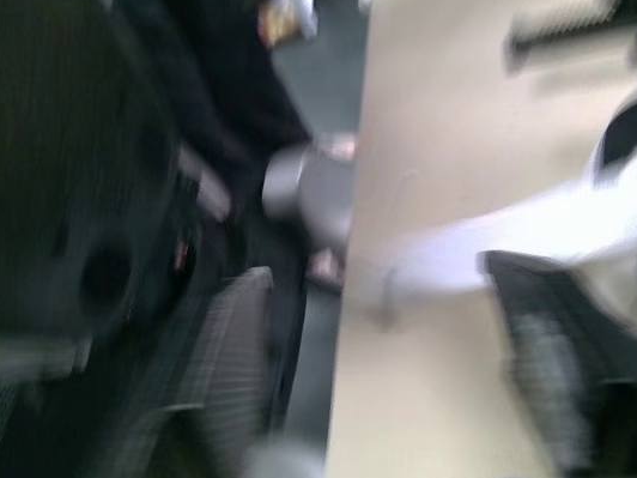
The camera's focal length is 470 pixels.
the spot at pixel (304, 210) or the spot at pixel (410, 200) nearer to camera the spot at pixel (410, 200)
Find the distance between the spot at pixel (382, 110) and the camera. 24.5 centimetres
Relative to the camera, is the spot at pixel (384, 18) farther off than the spot at pixel (402, 315)? (yes/no) yes
In this picture, how far from the camera is the spot at pixel (401, 12)? 27.5 centimetres
what depth is the spot at pixel (566, 342) at 6.8 centimetres
Please give distance of the spot at pixel (382, 110) from the spot at pixel (401, 12). 7.5 centimetres
